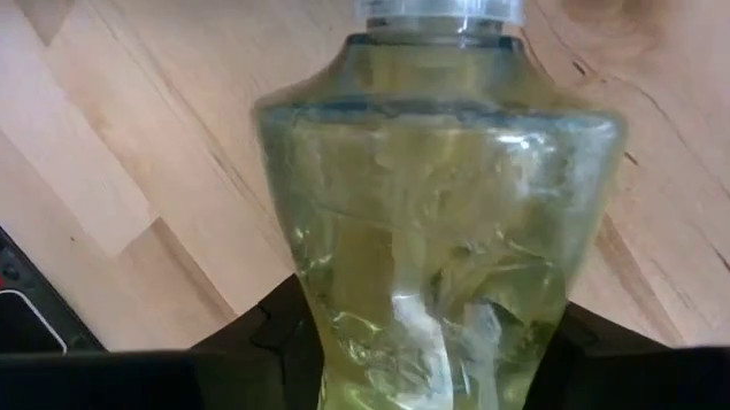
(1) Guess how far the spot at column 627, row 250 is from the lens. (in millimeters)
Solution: 89 millimeters
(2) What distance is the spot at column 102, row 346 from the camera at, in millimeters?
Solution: 176 millimeters
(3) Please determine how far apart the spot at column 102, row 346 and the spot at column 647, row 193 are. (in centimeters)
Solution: 22.2 centimeters
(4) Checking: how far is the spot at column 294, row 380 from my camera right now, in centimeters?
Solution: 6.6 centimeters
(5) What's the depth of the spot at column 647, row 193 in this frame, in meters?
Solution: 0.084 meters
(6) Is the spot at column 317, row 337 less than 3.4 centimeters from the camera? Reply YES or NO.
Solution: NO
